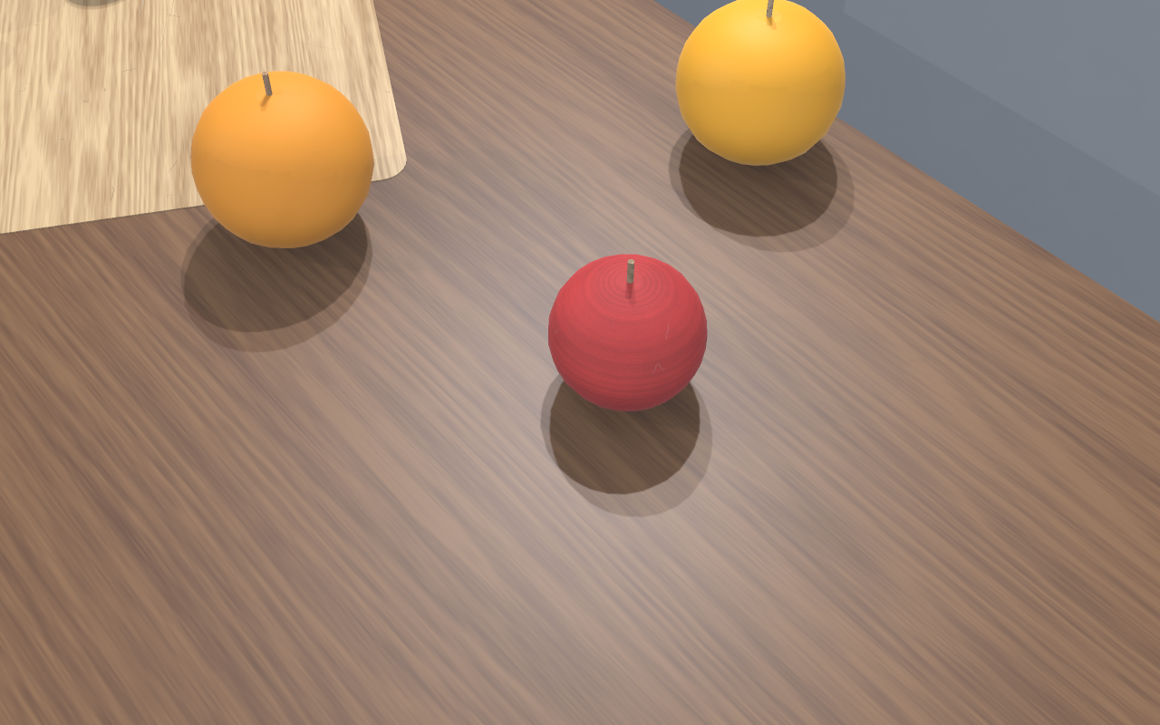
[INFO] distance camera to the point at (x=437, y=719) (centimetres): 42.6
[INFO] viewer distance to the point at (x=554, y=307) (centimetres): 49.3
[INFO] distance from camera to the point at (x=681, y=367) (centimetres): 48.1
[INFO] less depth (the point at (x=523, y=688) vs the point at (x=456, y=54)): point at (x=523, y=688)
